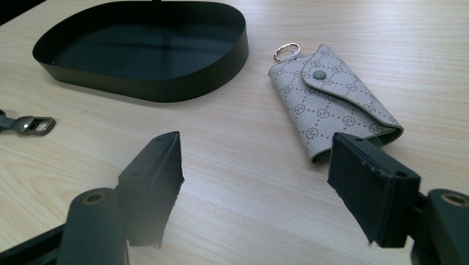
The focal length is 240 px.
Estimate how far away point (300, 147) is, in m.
0.186
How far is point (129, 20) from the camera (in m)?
0.377
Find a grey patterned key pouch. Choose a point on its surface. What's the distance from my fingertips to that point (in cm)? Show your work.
Where the fingertips would meet: at (253, 146), depth ≈ 11.2 cm
Grey patterned key pouch: at (331, 103), depth ≈ 17.9 cm
Forward = object depth − fingertip depth = 17.9 − 11.2 = 6.7 cm
Right of the fingertips ≈ 6.4 cm
Down from the fingertips ≈ -2.8 cm
Total distance = √(forward² + right² + down²) = √(6.7² + 6.4² + (-2.8)²) = 9.7 cm
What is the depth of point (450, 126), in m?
0.177
